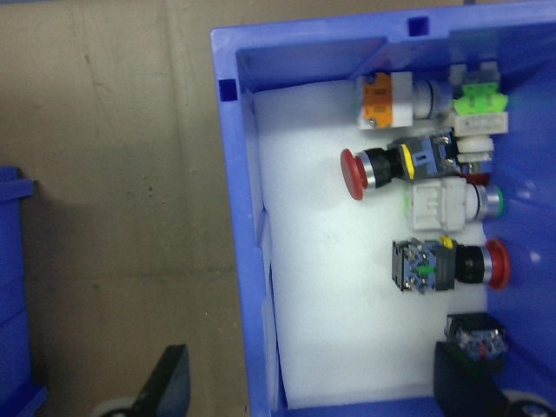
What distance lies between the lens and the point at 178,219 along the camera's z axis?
34.5 centimetres

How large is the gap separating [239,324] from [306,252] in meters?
0.095

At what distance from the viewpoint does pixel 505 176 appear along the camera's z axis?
0.936 feet

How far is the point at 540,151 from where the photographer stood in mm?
250

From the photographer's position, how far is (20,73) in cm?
32.8

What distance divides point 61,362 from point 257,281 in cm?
26.4

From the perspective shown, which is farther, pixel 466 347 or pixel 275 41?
pixel 466 347

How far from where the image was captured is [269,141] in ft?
1.021

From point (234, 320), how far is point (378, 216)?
156mm

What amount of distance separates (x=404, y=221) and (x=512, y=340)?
0.379 feet

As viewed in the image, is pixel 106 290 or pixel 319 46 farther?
pixel 106 290

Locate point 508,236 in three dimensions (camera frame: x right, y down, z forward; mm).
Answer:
(163, 21, 287)

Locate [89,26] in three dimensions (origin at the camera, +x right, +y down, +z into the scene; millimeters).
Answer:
(-154, -146, 322)

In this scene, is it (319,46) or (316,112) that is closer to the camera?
(319,46)

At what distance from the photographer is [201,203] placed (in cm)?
34.3

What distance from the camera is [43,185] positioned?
1.120 feet

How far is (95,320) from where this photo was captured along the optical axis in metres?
0.359

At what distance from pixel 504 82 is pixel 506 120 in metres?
0.027

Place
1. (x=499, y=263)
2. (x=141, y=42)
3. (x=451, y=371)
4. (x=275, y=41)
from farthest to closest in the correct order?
(x=141, y=42) > (x=499, y=263) > (x=275, y=41) > (x=451, y=371)

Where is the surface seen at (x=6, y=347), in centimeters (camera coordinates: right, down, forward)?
(-22.5, 11.4, 32.7)

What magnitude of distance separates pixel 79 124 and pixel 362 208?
0.244 meters

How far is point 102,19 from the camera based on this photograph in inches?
12.66

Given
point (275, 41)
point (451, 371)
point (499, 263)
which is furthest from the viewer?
point (499, 263)
